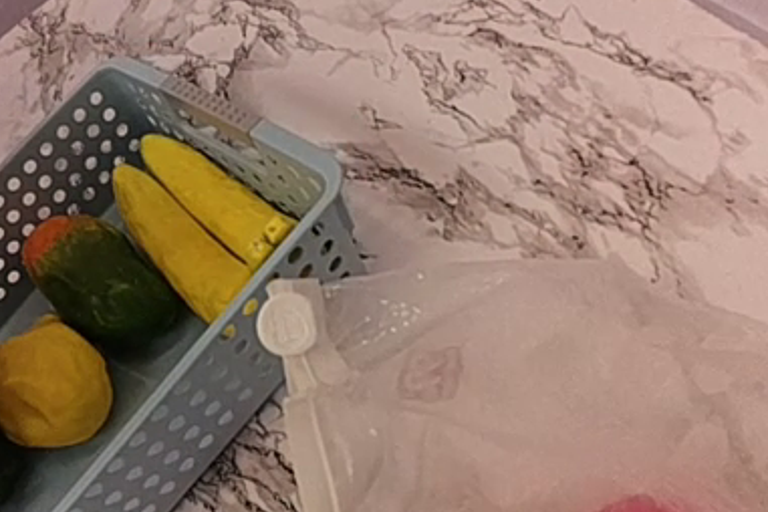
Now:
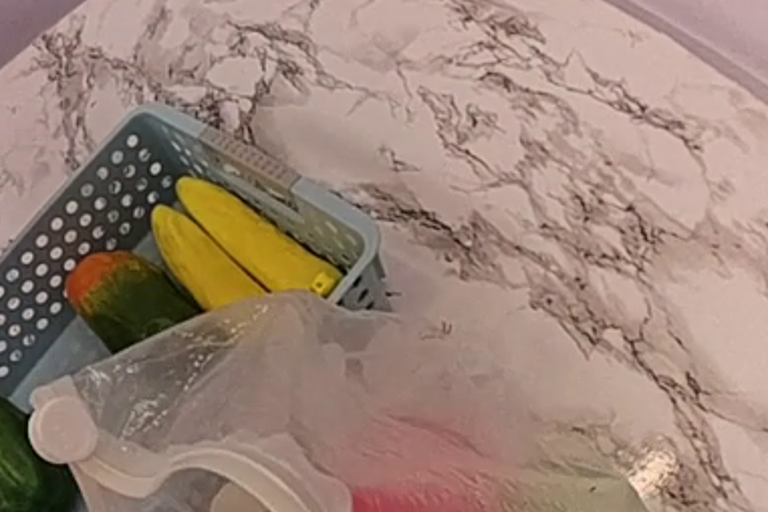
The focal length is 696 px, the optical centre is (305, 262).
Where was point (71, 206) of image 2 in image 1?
[29, 166]
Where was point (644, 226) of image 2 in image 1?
[649, 181]
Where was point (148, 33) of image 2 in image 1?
[131, 7]
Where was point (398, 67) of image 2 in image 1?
[383, 27]
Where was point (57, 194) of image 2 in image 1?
[14, 152]
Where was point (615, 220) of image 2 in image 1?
[617, 175]
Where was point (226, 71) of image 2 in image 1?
[206, 39]
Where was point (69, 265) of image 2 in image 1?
[27, 229]
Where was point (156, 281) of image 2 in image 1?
[112, 242]
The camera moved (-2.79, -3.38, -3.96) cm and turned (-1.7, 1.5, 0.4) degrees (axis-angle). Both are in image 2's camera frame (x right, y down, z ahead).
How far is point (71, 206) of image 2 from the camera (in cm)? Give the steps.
Match in image 1: (29, 166)
Lens distortion: too large to triangulate
Estimated depth: about 43.9 cm
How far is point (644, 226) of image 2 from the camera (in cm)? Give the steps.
Match in image 1: (649, 181)
Lens distortion: too large to triangulate
Estimated depth: about 38.2 cm
